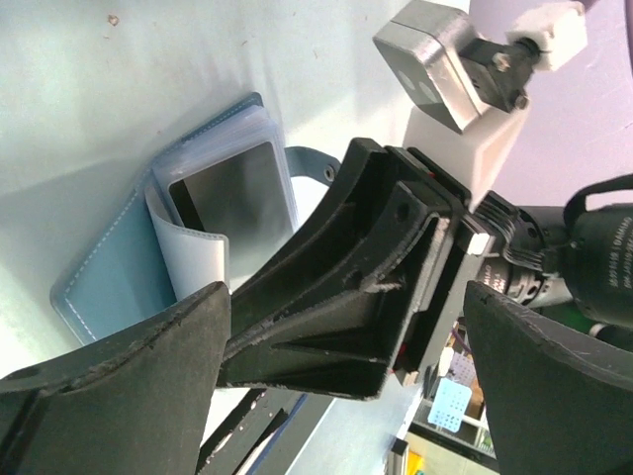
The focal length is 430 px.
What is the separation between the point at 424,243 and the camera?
0.508ft

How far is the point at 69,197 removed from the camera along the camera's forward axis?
0.171 m

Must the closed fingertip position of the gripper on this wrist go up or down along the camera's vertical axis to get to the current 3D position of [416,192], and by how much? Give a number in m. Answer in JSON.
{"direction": "up", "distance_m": 0.035}

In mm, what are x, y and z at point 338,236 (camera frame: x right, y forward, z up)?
(11, 197, 1)

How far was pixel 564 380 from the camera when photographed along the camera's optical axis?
75 mm

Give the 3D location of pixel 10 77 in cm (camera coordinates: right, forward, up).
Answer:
(-9.9, 14.5, 5.2)

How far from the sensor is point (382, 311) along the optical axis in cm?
18.2

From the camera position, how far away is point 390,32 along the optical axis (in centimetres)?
15.8

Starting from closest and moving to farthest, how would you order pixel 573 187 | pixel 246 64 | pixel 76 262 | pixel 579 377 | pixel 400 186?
1. pixel 579 377
2. pixel 400 186
3. pixel 76 262
4. pixel 246 64
5. pixel 573 187

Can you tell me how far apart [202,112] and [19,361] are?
0.131 m

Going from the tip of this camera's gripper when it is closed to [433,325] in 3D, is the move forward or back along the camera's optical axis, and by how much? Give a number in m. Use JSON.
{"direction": "forward", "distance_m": 0.029}

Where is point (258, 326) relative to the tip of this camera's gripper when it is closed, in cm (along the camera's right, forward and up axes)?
(-3.4, 2.6, -1.8)

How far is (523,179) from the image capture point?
0.698 meters

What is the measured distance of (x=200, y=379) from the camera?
121mm

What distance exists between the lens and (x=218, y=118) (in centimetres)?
22.1

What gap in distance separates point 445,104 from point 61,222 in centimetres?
15.2

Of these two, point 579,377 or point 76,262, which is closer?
point 579,377

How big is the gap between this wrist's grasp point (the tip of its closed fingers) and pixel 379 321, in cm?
4.3

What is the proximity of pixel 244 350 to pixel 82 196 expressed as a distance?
0.291 ft

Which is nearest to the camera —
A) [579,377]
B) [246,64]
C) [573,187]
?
[579,377]

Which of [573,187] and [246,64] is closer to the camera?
[246,64]

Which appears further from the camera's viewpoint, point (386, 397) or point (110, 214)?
point (386, 397)

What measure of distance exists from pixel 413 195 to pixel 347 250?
58mm

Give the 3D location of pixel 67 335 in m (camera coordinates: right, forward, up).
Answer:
(-0.103, 0.185, -0.041)

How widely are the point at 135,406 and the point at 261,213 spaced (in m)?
0.151

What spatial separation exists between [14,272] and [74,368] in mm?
105

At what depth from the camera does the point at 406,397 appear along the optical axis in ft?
2.633
